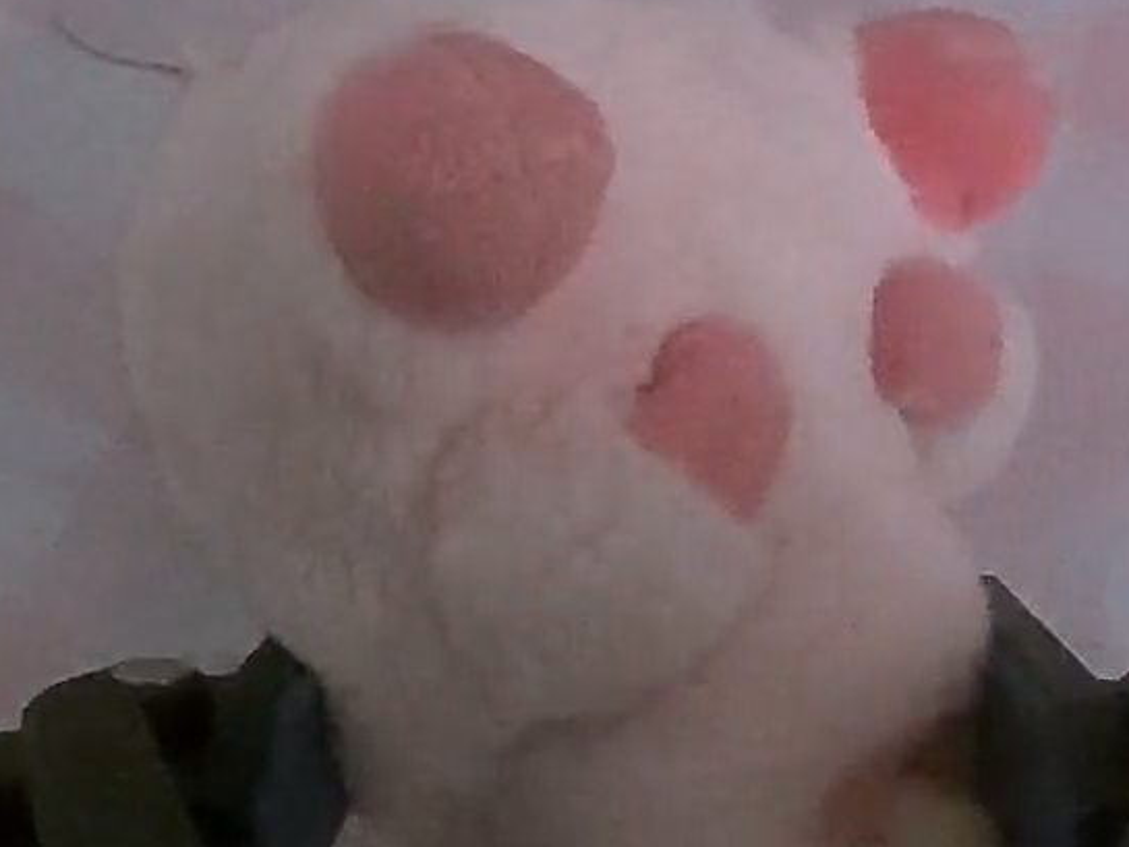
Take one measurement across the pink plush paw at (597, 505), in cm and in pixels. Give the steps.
True size ≈ 5.7 cm
Endpoints: (171, 482), (959, 525)
Size in the image = √((959 - 171)² + (525 - 482)²) = 789 px
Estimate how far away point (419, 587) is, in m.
0.098
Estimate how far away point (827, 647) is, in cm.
10.2
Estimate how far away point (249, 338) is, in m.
0.098
